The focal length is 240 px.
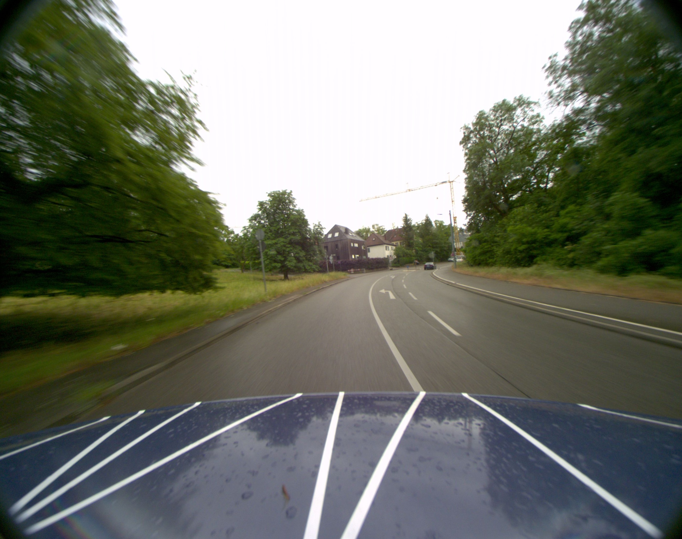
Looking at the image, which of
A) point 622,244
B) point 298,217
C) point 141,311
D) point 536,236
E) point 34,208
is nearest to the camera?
point 34,208

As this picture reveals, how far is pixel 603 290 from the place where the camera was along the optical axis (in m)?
8.88

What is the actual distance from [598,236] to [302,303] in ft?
50.5

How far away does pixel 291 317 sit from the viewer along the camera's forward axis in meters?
8.52

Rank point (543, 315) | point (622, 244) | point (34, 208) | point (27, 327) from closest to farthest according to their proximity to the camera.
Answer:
1. point (34, 208)
2. point (543, 315)
3. point (27, 327)
4. point (622, 244)

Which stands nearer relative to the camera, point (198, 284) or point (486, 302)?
point (198, 284)

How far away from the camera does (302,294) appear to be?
49.8ft

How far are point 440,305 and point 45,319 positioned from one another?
632 inches

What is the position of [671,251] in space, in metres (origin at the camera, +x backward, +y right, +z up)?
(-9.44, 12.98, 0.82)

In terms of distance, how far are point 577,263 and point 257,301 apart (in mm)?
19172

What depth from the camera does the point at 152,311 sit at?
11.9 m

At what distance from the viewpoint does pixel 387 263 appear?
58.7 metres

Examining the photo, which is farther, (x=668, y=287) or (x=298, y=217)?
(x=298, y=217)

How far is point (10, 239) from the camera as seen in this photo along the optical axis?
4.82m

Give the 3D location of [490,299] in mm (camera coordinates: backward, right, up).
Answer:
(-11089, 6860, -1244)

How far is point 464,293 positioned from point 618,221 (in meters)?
7.10

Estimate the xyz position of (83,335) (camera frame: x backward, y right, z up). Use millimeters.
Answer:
(-8345, -9026, -2193)

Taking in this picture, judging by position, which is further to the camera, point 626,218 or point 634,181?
point 634,181

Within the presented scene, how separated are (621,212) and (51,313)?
25725mm

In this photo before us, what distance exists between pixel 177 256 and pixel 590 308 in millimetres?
13450

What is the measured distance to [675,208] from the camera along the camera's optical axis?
1167 cm

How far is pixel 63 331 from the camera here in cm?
885

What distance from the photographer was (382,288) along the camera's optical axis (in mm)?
17364
